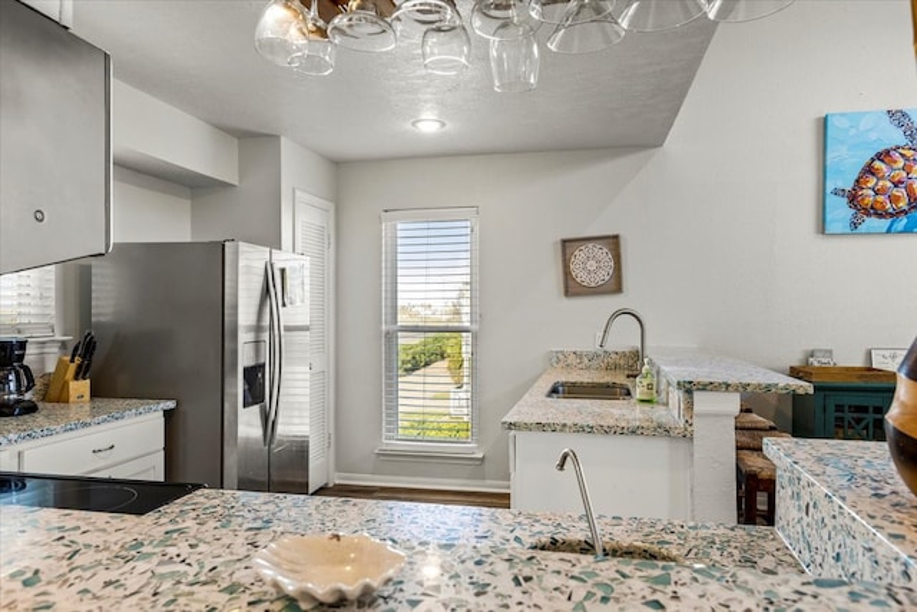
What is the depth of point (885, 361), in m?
3.566
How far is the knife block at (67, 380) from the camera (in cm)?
257.2
